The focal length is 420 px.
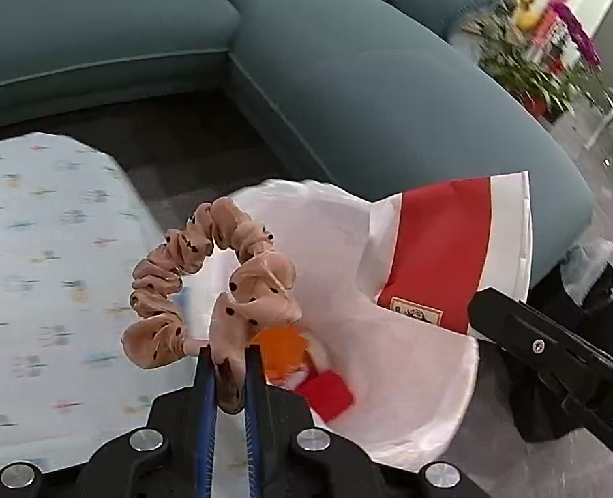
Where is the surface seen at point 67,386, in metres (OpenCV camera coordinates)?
(-0.150, 0.090, 0.227)

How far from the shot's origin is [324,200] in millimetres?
383

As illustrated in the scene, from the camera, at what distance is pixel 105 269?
0.945 ft

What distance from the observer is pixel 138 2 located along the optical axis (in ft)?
2.236

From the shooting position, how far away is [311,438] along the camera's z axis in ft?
0.255

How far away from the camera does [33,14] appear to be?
0.562 metres

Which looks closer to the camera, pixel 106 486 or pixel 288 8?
pixel 106 486

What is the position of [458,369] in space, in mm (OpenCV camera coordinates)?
(133, 100, 334)

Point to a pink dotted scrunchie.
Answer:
(208, 277)

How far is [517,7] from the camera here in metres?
1.913

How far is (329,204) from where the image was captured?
390 millimetres

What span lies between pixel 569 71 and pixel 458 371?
2479mm

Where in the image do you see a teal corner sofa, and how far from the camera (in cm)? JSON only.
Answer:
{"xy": [92, 32], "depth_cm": 62.9}

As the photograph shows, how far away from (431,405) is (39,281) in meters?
0.328

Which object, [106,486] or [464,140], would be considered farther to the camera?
[464,140]

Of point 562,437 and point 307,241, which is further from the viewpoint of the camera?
point 562,437

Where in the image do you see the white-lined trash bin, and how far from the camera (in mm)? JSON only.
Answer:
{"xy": [426, 387], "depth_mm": 363}

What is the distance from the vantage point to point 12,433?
0.635ft

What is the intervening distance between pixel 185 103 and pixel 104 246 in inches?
37.49

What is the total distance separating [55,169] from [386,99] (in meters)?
0.550
